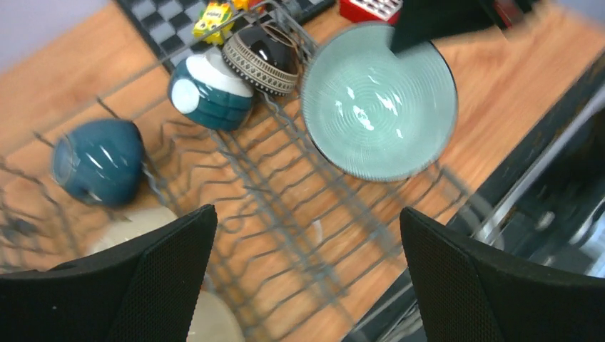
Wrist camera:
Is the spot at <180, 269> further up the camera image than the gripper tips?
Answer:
No
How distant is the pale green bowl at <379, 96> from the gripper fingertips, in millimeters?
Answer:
Around 134 mm
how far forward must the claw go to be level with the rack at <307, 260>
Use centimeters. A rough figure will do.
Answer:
Around 8 cm
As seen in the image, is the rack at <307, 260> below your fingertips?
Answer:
Yes
